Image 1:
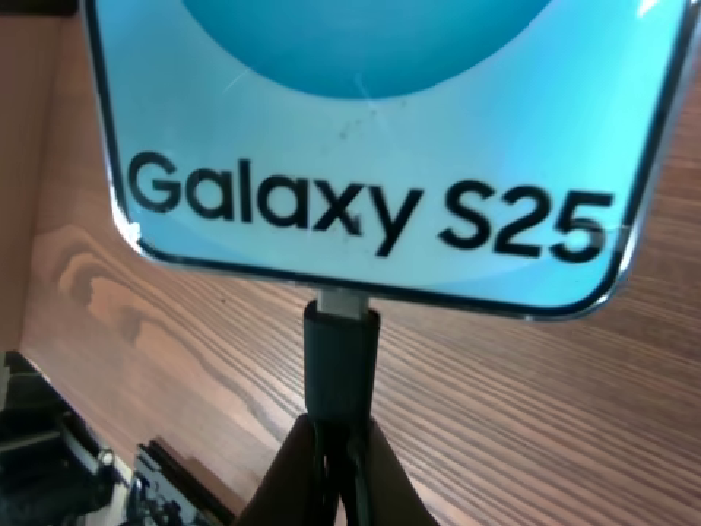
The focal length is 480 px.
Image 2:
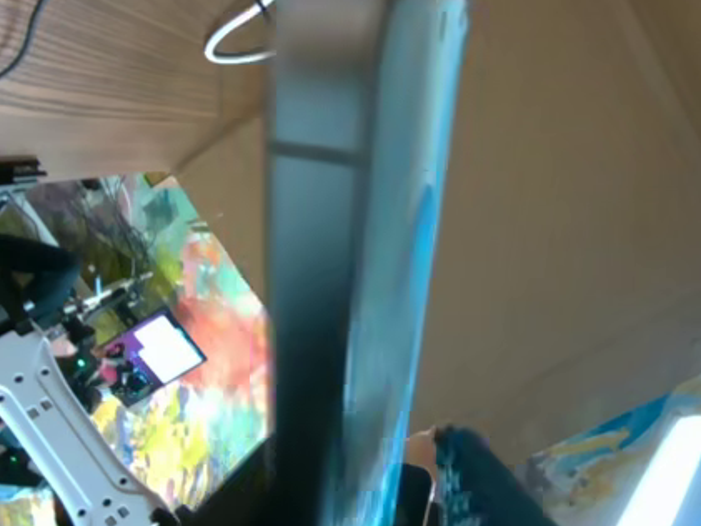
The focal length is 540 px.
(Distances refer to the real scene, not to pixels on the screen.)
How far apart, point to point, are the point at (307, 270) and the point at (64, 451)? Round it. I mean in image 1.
About 104 inches, straight-line.
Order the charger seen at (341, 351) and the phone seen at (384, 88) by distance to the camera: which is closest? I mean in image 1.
Pretty sure it's the phone.
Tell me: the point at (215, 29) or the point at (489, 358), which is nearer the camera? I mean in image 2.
The point at (215, 29) is closer to the camera.
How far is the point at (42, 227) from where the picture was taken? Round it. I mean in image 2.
About 85 inches from the camera.
